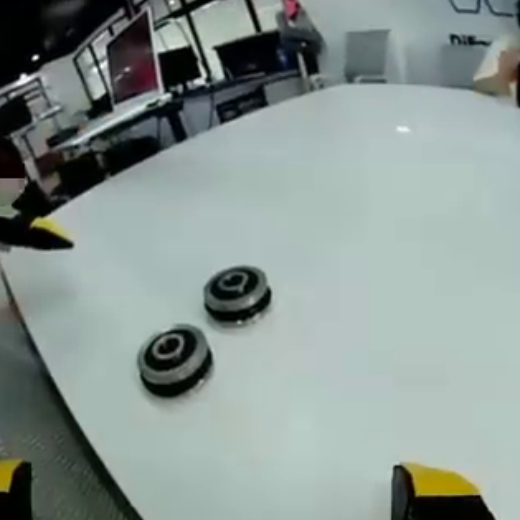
The z-distance from the camera to the small metal wheel located at <174, 360> is 7 in.
